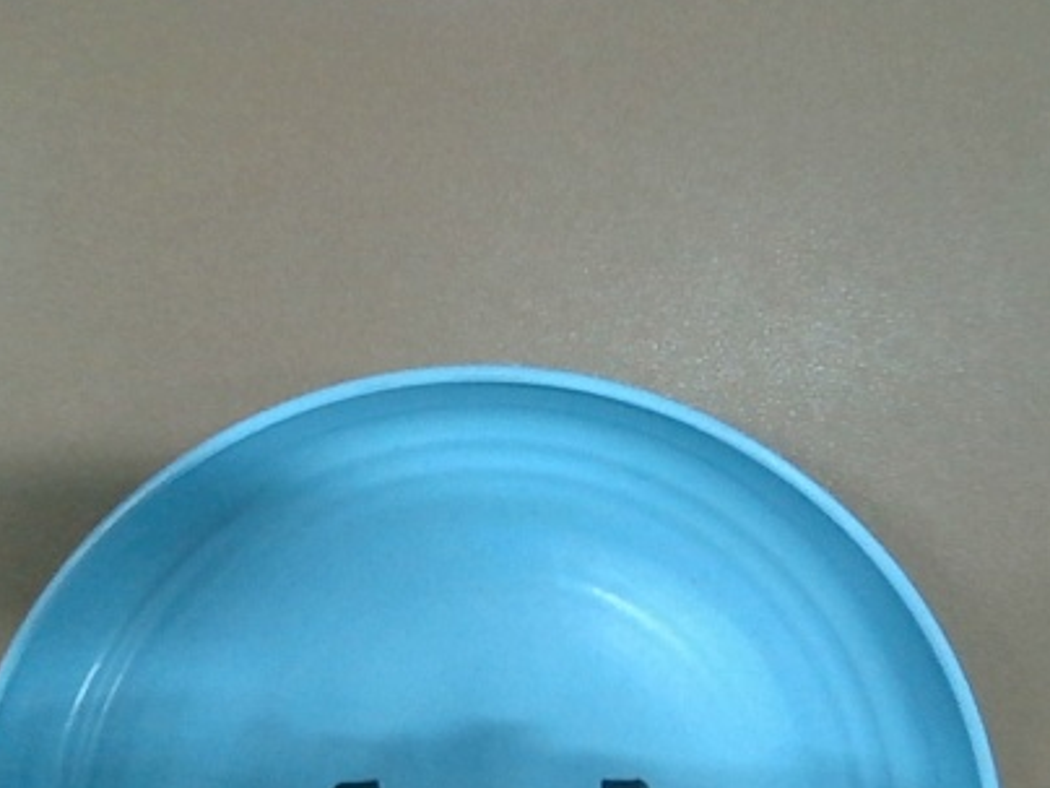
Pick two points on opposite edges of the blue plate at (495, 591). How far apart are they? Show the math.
True size ≈ 17.7 cm
Edge pixels: (3, 667), (962, 676)
Apparent size = sqrt((962 - 3)^2 + (676 - 667)^2) = 959 px
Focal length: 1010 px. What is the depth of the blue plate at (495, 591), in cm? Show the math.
Depth = focal length * true size / apparent size = 1010 * 17.7 / 959 = 18.6 cm
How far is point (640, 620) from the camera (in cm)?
20.4
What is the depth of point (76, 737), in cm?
19.4
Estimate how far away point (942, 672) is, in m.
0.187
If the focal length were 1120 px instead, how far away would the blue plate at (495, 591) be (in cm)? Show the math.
Depth = focal length * true size / apparent size = 1120 * 17.7 / 959 = 20.7 cm
